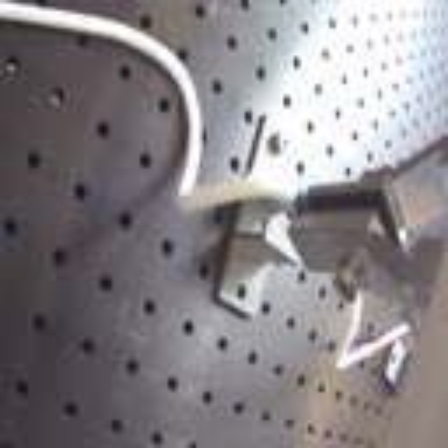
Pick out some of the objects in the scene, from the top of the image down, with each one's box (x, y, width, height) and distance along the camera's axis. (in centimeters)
1. metal bracket: [217, 119, 81, 196]; 18.9 cm
2. metal bracket: [385, 340, 25, 52]; 31.9 cm

